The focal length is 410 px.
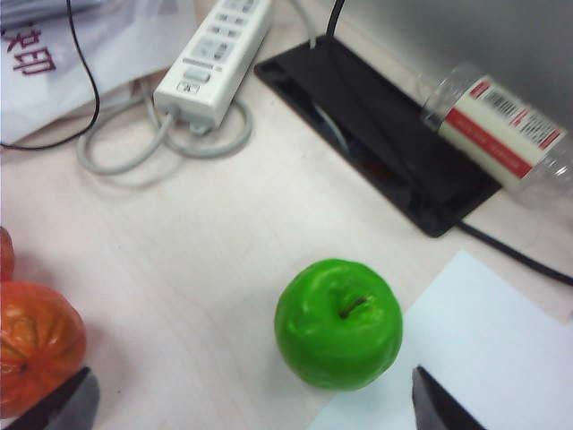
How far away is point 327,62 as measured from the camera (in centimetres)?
44.9

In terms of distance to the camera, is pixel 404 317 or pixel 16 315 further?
pixel 404 317

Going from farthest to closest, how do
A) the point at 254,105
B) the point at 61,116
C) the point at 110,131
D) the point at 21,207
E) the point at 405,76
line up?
the point at 405,76 → the point at 254,105 → the point at 110,131 → the point at 61,116 → the point at 21,207

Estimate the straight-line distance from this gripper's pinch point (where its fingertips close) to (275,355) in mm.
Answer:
204

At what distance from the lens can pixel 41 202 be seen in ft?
1.126

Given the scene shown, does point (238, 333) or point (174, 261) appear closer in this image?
point (238, 333)

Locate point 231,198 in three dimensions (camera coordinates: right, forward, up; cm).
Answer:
(-5.3, 35.7, 1.3)

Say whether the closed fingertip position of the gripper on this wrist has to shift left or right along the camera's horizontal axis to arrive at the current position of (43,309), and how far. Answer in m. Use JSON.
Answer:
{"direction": "left", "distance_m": 0.132}

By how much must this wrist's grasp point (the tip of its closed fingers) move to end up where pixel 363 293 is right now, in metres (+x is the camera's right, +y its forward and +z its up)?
(0.052, 0.152, -0.011)

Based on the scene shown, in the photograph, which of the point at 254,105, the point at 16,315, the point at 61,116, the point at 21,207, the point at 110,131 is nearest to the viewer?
the point at 16,315

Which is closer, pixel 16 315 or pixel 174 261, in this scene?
pixel 16 315

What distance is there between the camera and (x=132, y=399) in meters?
0.269

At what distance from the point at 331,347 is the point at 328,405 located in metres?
0.069

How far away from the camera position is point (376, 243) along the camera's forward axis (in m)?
0.343

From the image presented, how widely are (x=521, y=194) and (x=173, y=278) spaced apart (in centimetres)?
30.4

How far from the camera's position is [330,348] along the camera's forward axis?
23.1cm

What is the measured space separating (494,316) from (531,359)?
0.037 m

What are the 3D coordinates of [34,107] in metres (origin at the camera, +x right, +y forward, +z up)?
(-0.228, 0.362, 0.094)

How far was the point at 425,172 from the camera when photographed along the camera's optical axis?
0.373 m

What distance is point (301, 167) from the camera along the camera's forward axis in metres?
0.381

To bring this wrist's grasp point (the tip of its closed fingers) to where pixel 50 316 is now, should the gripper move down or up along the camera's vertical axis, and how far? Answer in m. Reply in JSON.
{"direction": "down", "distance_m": 0.021}

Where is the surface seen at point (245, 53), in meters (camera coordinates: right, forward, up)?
(-0.046, 0.407, 0.160)

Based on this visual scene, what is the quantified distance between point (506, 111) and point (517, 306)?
0.160 meters

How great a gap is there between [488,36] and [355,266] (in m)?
0.269

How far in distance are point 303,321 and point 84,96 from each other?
0.935 ft

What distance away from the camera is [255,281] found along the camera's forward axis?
31.8cm

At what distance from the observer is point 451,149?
0.392 m
